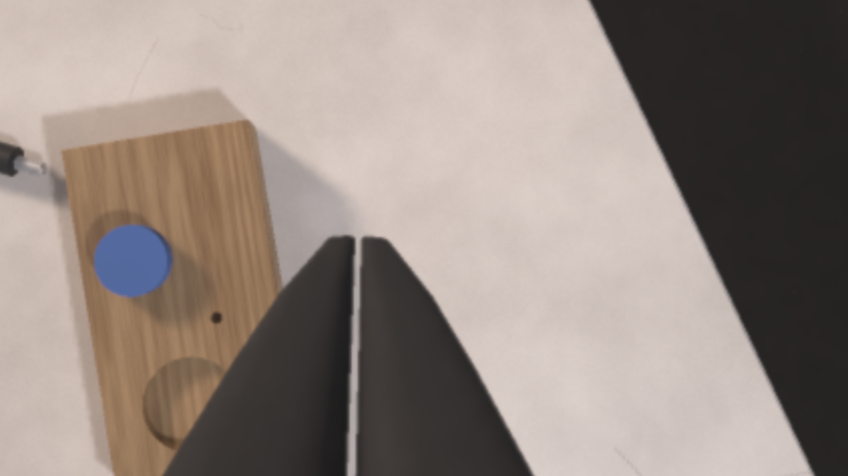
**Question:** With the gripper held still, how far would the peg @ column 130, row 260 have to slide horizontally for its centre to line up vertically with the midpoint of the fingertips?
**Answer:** approx. 72 mm

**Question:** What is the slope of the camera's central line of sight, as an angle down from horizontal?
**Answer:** approx. 83 deg

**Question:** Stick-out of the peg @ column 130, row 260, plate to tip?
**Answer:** approx. 8 mm

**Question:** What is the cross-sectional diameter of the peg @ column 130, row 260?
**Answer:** approx. 24 mm

